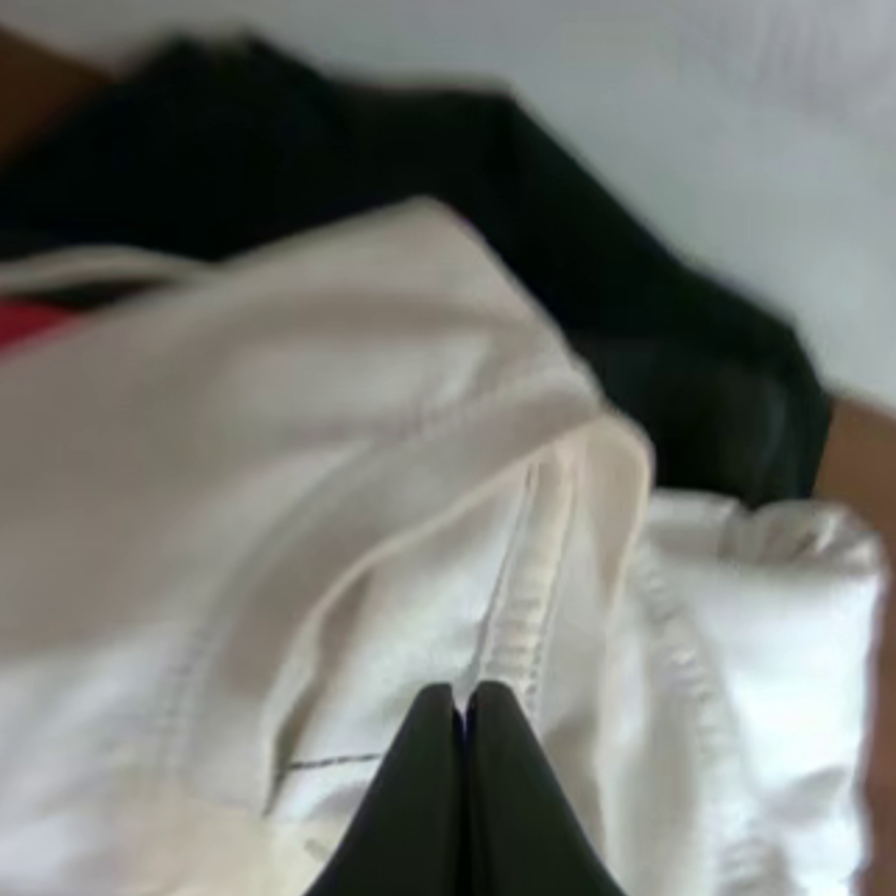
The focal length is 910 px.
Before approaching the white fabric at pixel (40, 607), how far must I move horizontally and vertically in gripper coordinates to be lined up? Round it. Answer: 3 inches left, 1 inch down.
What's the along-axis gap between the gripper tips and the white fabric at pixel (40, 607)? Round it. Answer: About 2 inches.
